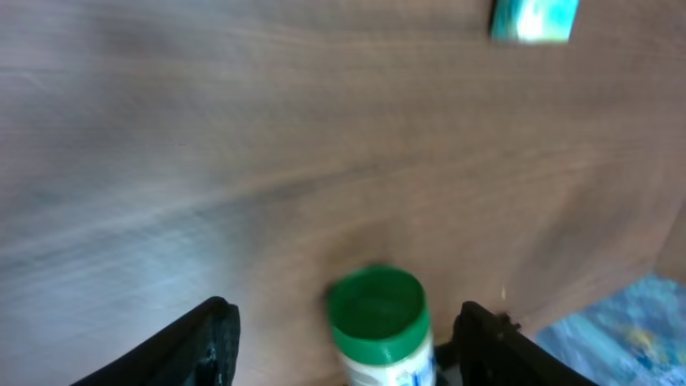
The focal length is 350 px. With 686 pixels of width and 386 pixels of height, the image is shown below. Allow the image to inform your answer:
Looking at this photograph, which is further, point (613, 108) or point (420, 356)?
point (613, 108)

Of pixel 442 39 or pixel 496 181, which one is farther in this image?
pixel 496 181

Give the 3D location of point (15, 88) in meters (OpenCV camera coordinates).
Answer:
(-0.126, -0.040, 0.132)

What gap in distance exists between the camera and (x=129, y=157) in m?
0.16

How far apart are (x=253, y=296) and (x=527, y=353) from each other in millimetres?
183

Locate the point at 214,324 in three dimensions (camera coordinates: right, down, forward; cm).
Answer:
(-3.2, 3.2, 8.5)

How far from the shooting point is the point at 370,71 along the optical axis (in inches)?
7.97

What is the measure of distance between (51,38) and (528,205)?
0.36m

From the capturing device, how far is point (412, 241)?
0.897 feet

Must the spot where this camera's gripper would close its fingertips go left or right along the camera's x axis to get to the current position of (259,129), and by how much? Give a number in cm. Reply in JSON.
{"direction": "left", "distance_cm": 4.3}

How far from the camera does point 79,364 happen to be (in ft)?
0.60

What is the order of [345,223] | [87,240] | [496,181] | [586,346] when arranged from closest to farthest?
[87,240]
[345,223]
[496,181]
[586,346]

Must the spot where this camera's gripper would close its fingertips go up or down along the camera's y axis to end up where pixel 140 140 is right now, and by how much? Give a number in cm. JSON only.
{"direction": "up", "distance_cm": 5.8}

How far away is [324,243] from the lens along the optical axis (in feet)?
0.76

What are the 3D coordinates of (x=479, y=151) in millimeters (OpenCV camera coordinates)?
(107, -33, 274)

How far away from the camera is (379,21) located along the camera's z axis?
0.19 meters

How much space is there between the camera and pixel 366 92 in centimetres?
20.6

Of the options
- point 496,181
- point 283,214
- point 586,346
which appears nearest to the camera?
point 283,214

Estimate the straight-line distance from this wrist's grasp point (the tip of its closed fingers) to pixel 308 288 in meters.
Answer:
0.15

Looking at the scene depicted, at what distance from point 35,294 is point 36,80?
9.7 centimetres

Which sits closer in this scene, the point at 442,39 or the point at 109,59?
the point at 109,59

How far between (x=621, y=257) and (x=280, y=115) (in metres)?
0.57

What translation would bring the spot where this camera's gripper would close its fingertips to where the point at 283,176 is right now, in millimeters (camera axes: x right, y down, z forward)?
(-34, -44, 105)

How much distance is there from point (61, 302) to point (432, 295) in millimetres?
264

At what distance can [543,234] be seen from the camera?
371 millimetres

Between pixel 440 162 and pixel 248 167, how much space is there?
0.461ft

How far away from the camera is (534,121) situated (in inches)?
11.56
